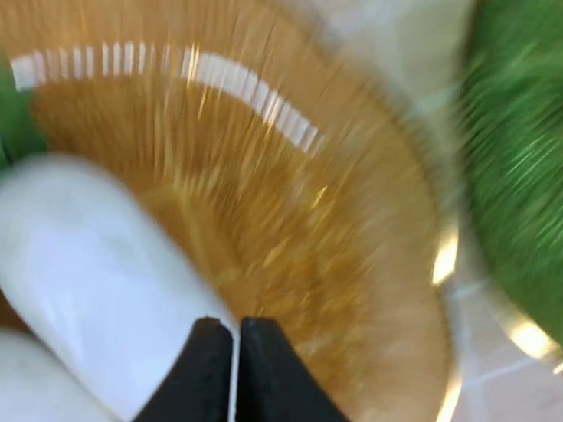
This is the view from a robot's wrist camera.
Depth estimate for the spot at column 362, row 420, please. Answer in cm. 27.0
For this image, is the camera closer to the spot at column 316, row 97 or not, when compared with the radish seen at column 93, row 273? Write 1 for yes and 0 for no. 0
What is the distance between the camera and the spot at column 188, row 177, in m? 0.250
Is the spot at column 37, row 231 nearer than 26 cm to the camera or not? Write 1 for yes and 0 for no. 1
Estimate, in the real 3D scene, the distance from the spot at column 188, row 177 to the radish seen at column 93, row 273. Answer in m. 0.066
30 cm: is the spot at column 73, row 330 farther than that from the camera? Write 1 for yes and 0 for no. 0
